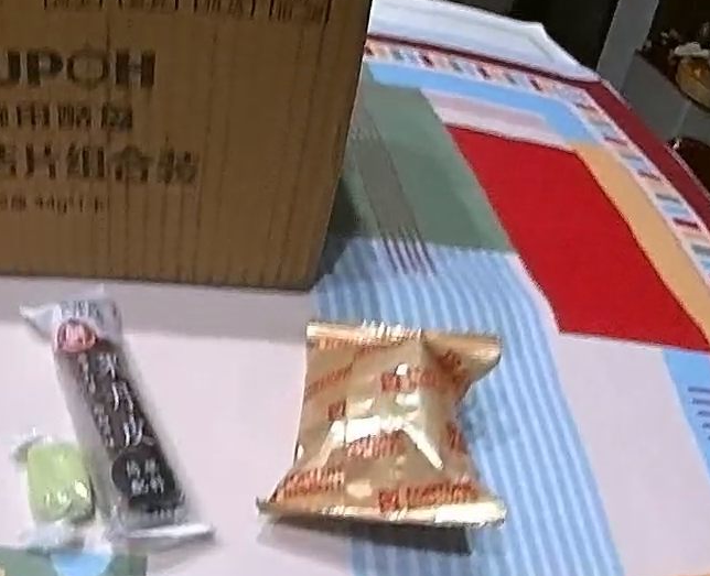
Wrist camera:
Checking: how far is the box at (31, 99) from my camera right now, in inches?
7.4 inches
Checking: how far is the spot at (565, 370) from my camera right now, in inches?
10.8 inches
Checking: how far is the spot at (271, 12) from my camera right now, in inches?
7.4 inches
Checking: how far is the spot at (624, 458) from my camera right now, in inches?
9.7 inches
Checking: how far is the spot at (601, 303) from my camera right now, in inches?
12.6 inches
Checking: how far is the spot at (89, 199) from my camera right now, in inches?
8.6 inches
